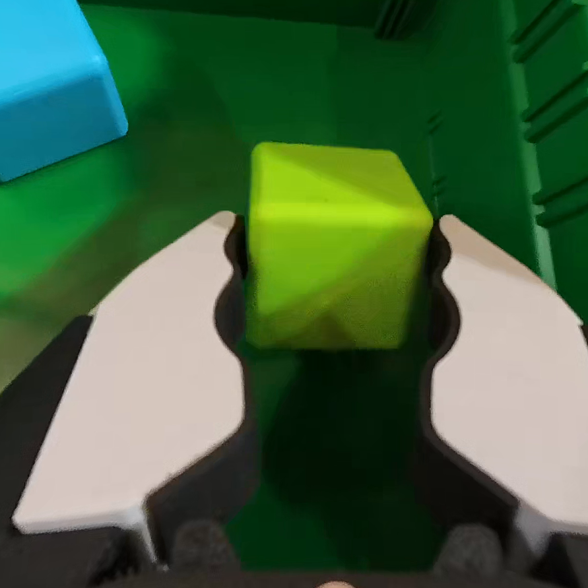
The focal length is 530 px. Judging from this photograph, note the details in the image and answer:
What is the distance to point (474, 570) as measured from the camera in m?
0.06

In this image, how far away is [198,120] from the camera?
0.17 m

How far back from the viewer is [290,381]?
0.17 metres

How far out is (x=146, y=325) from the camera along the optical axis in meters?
0.09

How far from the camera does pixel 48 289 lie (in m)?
0.16

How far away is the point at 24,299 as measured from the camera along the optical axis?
0.521 feet

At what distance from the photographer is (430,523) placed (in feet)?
0.54
